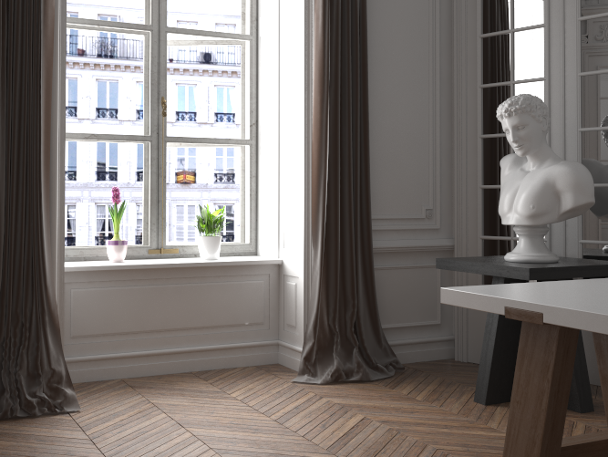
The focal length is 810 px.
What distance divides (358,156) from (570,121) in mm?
1290

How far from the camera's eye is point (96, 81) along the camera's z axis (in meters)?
7.94

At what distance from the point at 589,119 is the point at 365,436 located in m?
2.37

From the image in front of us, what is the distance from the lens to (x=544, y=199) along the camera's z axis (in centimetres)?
429

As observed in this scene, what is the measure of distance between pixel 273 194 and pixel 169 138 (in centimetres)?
79

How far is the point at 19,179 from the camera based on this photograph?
4.19 meters

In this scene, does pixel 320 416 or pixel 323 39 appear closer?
pixel 320 416

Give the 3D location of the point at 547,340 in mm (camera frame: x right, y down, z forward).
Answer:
(816, 374, 2758)

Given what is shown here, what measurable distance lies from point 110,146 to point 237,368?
360 cm

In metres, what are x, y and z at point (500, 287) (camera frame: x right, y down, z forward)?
(0.76, 0.23, 3.14)

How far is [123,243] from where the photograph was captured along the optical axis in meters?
4.99

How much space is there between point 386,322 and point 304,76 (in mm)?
1702

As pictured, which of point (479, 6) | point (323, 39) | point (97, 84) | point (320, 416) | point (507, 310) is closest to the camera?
point (507, 310)

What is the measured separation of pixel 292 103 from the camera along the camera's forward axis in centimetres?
518

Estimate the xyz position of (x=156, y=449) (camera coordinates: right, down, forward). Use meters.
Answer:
(-0.64, 0.96, 3.55)

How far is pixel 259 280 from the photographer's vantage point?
5.33 meters

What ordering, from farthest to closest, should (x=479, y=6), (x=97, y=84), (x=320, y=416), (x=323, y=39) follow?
1. (x=97, y=84)
2. (x=479, y=6)
3. (x=323, y=39)
4. (x=320, y=416)

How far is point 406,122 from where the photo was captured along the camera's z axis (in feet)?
17.8

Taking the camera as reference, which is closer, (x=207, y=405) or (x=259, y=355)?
(x=207, y=405)

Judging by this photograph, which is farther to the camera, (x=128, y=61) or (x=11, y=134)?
(x=128, y=61)

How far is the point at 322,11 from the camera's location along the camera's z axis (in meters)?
4.97

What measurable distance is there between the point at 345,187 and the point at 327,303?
0.73 m

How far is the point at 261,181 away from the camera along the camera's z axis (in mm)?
5604
